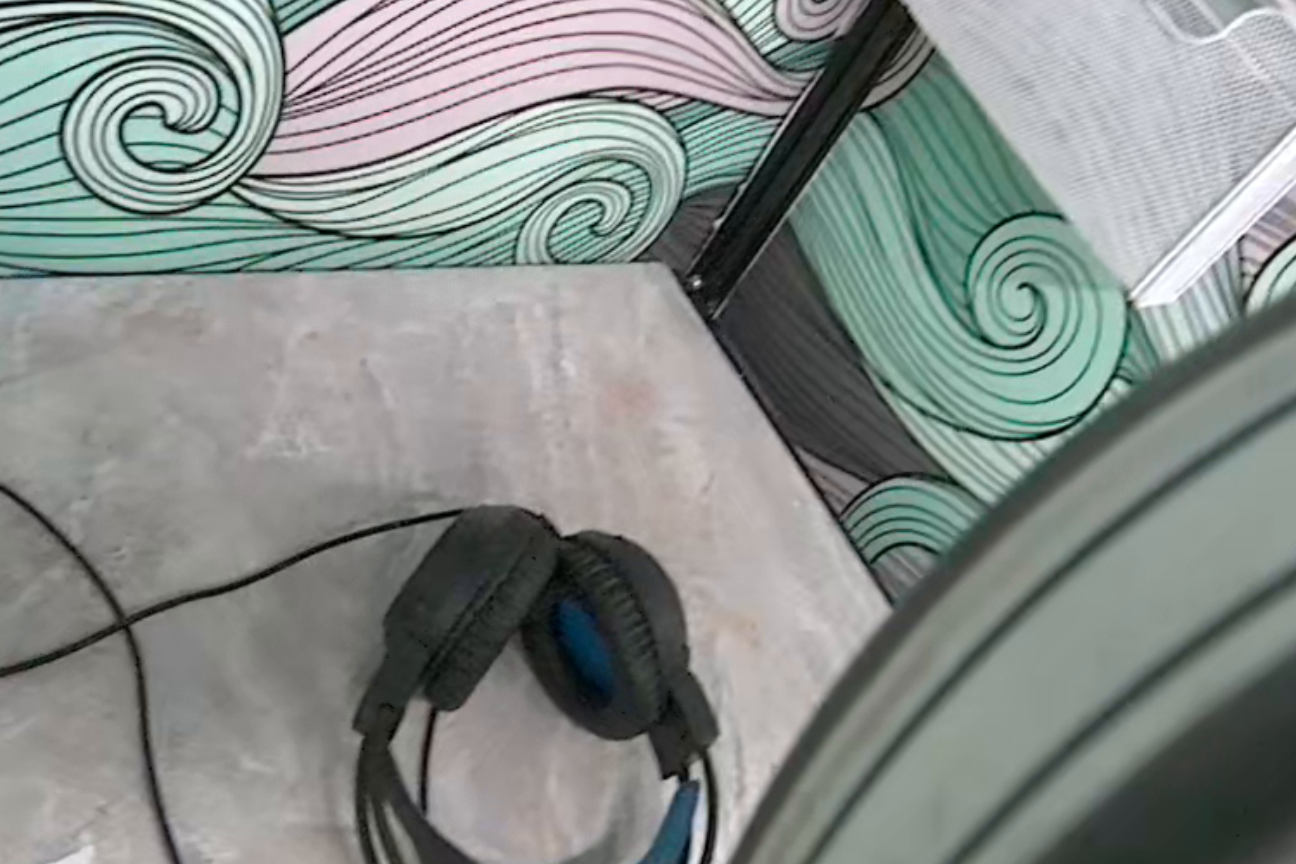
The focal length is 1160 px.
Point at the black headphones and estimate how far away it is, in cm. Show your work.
Location: (571, 591)
Opposite edges: (369, 684), (703, 759)
Apparent span = √((703 - 369)² + (759 - 684)²) = 342 px
Actual span ≈ 17.7 cm
Depth = focal length · actual span / apparent span = 1160 · 17.7 / 342 = 60.0 cm
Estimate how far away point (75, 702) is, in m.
0.515
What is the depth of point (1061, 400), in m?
0.826
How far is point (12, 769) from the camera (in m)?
0.486
